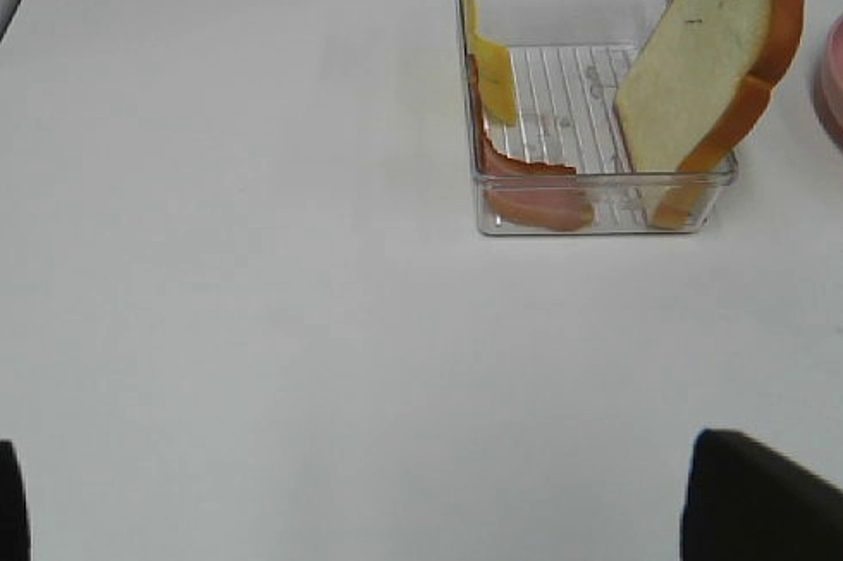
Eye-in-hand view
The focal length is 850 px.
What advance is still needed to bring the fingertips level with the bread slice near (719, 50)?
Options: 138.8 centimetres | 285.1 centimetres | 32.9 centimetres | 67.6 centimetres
32.9 centimetres
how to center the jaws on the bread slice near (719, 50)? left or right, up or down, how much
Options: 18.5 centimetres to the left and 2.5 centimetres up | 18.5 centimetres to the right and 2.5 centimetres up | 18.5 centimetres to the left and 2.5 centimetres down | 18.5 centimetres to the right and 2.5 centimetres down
18.5 centimetres to the right and 2.5 centimetres up
